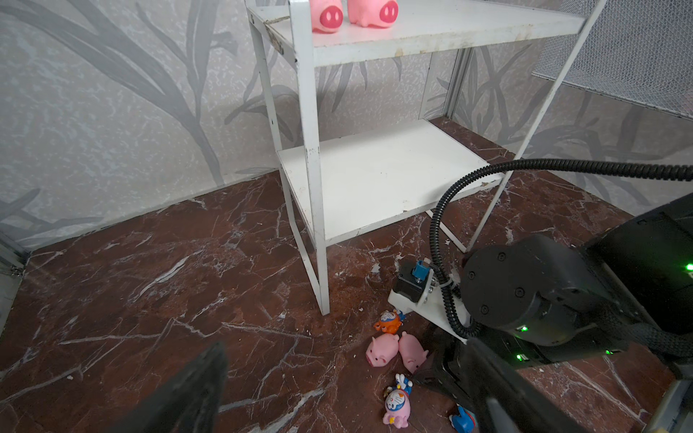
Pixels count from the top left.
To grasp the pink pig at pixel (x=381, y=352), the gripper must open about 4.0 centimetres.
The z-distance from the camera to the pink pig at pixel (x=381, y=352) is 32.3 centimetres.
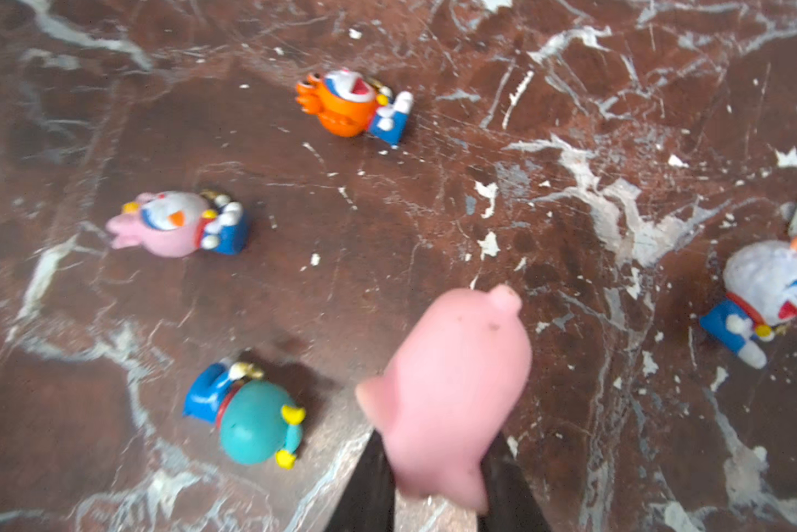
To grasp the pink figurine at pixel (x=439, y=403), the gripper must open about 2.9 centimetres.
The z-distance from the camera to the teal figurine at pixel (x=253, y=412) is 14.6 centimetres.
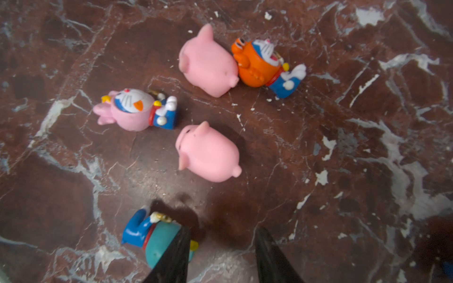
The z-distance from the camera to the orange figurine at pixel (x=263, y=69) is 10.2 centimetres.
